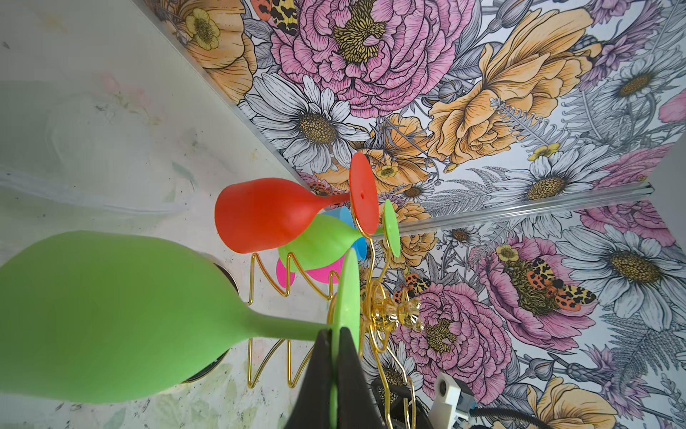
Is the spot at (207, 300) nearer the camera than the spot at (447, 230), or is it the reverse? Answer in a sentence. When the spot at (207, 300) and the spot at (447, 230) are compared by distance to the camera, the closer is the spot at (207, 300).
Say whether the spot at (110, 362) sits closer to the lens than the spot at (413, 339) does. yes
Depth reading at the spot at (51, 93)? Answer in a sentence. Looking through the camera, the spot at (51, 93) is about 10.7 in away.
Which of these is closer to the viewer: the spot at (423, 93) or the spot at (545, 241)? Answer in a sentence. In this photo, of the spot at (423, 93) and the spot at (545, 241), the one closer to the camera is the spot at (423, 93).
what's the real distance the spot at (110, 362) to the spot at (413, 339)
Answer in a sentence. The spot at (110, 362) and the spot at (413, 339) sit about 35.2 in from each other.
